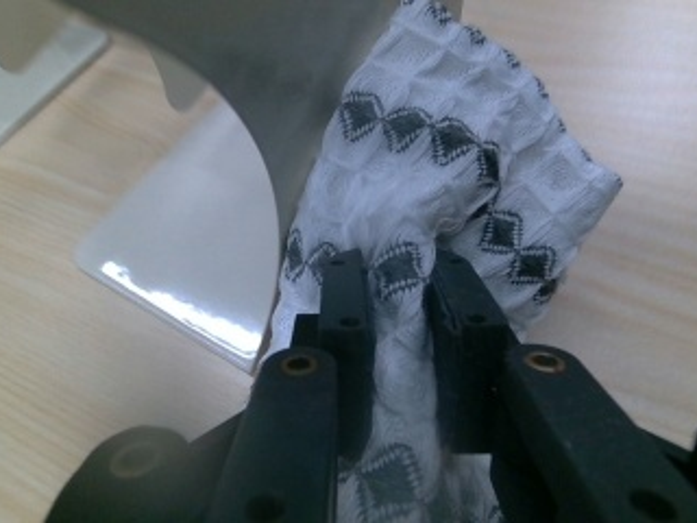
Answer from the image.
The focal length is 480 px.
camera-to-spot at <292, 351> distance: 72 millimetres
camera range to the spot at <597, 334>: 139 millimetres
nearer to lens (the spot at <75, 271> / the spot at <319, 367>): the spot at <319, 367>
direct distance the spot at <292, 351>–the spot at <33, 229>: 153 millimetres
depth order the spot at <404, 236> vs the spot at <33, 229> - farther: the spot at <33, 229>
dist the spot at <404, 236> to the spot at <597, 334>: 86 millimetres
